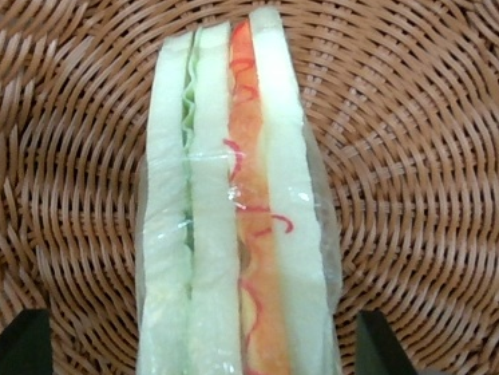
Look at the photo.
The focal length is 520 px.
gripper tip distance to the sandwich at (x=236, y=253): 1.7 in.
